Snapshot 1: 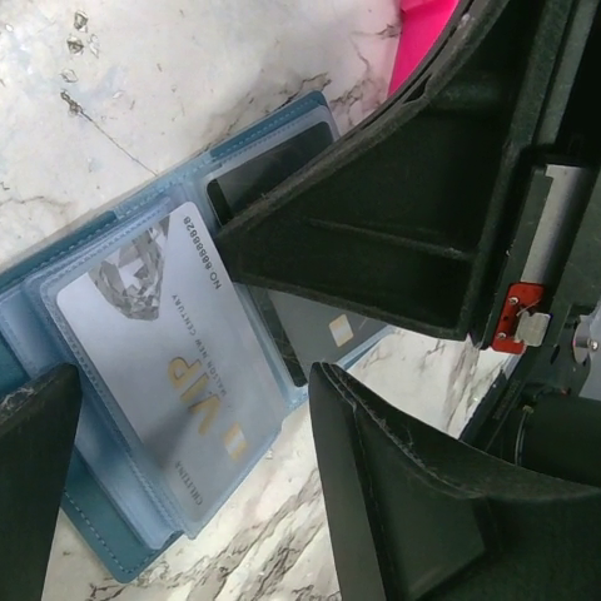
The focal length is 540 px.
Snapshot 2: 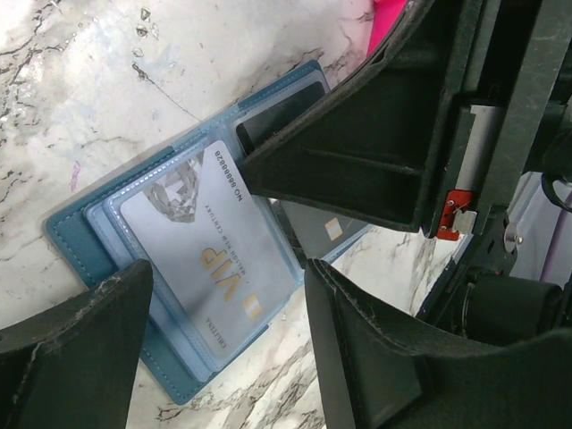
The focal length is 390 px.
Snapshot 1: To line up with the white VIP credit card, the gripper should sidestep left.
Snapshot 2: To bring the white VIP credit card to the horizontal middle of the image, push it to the right.
